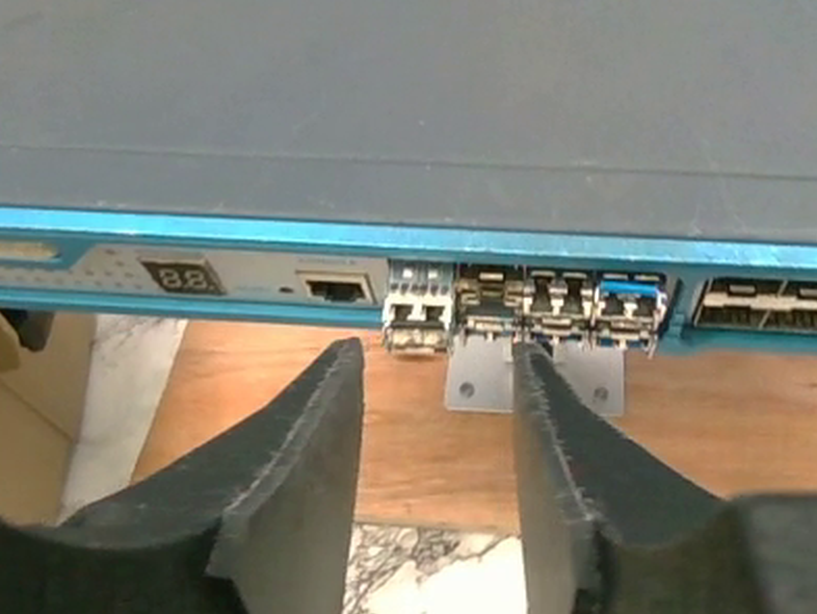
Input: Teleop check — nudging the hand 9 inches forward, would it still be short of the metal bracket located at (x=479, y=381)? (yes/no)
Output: no
